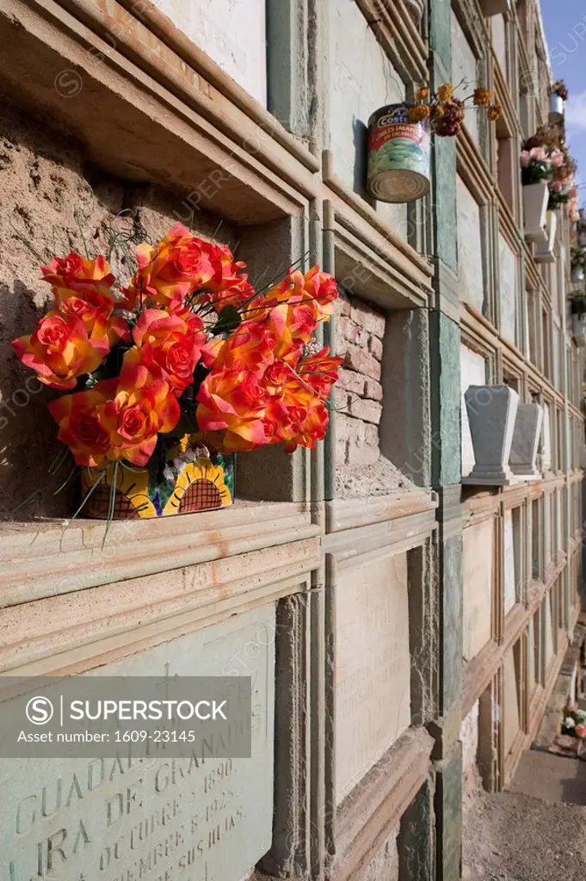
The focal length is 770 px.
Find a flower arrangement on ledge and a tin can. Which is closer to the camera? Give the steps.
Flower arrangement on ledge: pixel (179, 364), depth ~ 84.1 cm
Tin can: pixel (397, 155), depth ~ 143.8 cm
Compare the depths: 84.1 < 143.8
Closer: flower arrangement on ledge
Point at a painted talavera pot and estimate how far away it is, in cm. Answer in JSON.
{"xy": [166, 491], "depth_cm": 94.0}
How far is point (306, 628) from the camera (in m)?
1.221
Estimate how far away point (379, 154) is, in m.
1.465
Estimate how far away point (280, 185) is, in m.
1.168
